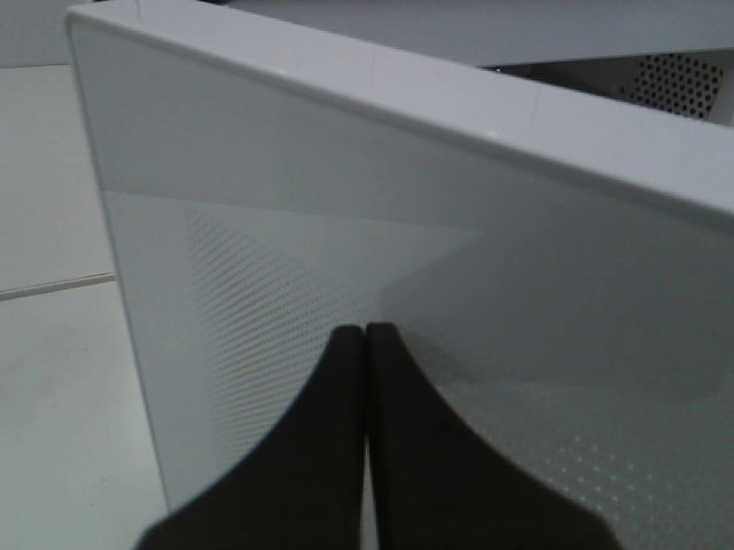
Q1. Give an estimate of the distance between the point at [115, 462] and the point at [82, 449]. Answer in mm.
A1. 23

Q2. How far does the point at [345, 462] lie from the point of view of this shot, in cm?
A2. 7.0

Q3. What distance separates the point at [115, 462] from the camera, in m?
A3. 0.320

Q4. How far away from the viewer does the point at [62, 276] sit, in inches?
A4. 18.1

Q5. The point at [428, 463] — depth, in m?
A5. 0.069

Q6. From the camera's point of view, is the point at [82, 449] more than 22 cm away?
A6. Yep

